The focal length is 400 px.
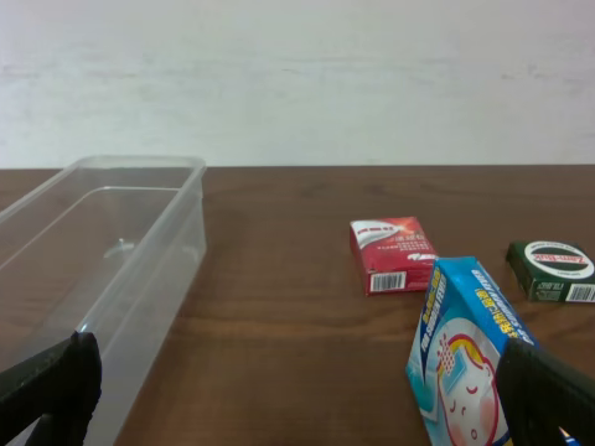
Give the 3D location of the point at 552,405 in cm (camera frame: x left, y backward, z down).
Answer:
(-4.9, -7.6, 3.5)

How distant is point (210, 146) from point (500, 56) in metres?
0.41

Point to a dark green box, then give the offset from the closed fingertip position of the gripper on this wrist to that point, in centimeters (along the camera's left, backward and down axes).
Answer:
[559,271], offset (-22.5, -24.8, 0.8)

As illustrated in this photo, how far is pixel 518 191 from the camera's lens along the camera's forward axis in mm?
526

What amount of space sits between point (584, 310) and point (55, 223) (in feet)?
1.49

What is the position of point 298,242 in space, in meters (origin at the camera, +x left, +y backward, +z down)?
(-0.001, -0.435, 0.021)

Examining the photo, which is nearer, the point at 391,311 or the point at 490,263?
the point at 391,311

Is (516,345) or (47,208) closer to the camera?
(516,345)

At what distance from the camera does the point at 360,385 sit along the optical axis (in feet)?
0.92

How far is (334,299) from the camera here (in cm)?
35.6

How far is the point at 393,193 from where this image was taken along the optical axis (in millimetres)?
529

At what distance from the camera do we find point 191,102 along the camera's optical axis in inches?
21.93

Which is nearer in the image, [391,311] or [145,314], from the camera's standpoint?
[145,314]

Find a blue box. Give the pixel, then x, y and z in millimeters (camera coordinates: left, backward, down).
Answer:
(469, 359), at (-86, -200, 68)

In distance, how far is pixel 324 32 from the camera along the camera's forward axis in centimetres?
50.4

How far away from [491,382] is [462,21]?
1.534 ft

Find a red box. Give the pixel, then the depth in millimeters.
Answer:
(392,255), 355 millimeters

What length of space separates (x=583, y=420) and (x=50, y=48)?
2.137 feet

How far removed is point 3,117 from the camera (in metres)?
0.58

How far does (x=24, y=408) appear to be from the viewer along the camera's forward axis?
0.230 ft
